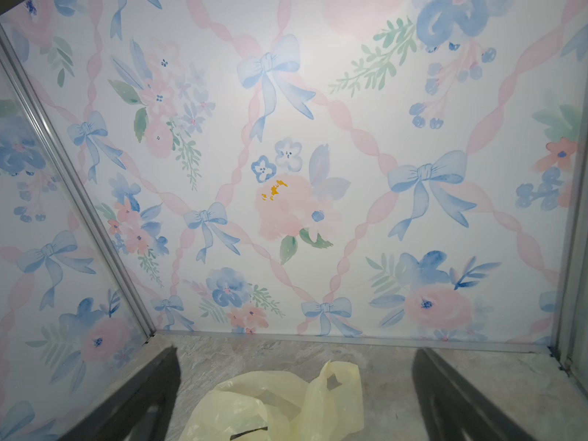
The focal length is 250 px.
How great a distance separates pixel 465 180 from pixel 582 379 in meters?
0.423

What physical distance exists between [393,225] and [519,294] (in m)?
0.295

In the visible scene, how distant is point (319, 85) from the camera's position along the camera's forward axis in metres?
0.499

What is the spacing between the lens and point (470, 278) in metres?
0.542

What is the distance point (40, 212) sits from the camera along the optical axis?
2.269 feet

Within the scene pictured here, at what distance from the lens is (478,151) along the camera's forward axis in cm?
45.5

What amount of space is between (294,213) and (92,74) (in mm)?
608

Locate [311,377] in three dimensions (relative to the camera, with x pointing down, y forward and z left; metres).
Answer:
(0.356, 0.594, -0.043)

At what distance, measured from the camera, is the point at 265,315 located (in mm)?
760

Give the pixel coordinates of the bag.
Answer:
[280,404]

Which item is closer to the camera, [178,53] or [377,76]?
[377,76]

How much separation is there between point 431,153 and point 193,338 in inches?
33.40

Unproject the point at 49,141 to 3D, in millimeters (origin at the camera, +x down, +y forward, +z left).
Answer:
(-211, 713, 696)

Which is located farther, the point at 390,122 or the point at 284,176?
the point at 284,176

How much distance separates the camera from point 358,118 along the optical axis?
498 mm

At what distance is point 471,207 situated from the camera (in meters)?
0.492

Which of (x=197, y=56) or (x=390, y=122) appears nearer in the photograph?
(x=390, y=122)

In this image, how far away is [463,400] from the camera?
67 millimetres
